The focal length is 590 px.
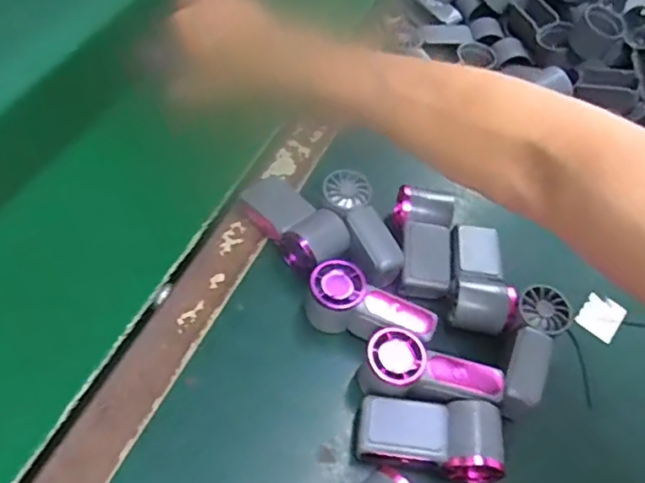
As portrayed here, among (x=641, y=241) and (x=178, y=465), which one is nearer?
(x=641, y=241)

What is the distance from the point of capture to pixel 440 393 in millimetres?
396

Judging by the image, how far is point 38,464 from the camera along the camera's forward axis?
0.384 metres

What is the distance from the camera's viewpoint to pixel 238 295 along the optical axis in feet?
1.495

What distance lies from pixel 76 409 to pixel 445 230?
0.305 m

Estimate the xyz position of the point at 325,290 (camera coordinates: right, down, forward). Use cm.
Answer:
(0.2, 3.5, 42.3)

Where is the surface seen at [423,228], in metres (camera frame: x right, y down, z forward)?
(0.081, -0.010, 0.473)

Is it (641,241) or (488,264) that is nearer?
(641,241)

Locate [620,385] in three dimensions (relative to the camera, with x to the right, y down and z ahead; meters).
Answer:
(0.224, 0.108, 0.447)

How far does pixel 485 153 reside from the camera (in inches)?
14.29

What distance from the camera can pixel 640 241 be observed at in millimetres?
271

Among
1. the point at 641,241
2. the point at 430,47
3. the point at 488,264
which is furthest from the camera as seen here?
the point at 430,47

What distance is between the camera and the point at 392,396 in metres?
0.402

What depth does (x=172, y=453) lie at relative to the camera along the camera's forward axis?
0.384 meters

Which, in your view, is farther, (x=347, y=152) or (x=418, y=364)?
(x=347, y=152)

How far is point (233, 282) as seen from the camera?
0.463m

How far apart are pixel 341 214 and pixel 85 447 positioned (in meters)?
0.241

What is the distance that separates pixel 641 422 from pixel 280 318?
274 mm

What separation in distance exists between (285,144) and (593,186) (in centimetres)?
31.5

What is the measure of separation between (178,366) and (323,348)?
0.340ft

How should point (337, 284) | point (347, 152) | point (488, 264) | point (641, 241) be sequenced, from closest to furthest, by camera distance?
point (641, 241), point (337, 284), point (488, 264), point (347, 152)

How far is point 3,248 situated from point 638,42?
0.635m

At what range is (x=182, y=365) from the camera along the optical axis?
0.419 metres
